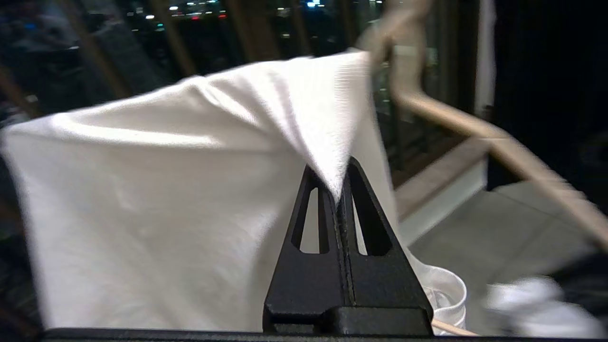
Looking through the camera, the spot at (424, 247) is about 117.8 cm away.
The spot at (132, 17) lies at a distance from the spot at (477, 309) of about 117.3 cm.
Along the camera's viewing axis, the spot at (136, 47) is 57.2 cm out.
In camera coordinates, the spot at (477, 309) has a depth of 95.6 cm.
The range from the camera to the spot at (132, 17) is 55.5 cm.
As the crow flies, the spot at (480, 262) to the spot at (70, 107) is 123.5 cm.
